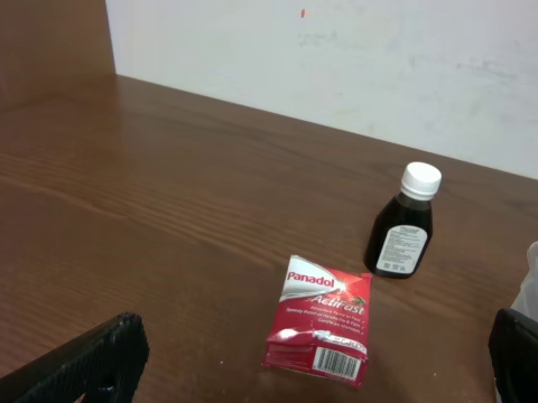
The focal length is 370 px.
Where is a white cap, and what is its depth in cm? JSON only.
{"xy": [420, 179], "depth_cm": 29.2}
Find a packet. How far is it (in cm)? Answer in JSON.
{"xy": [321, 325], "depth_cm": 25.2}
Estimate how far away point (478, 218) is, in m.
0.46
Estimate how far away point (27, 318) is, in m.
0.26
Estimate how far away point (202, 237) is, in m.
0.36
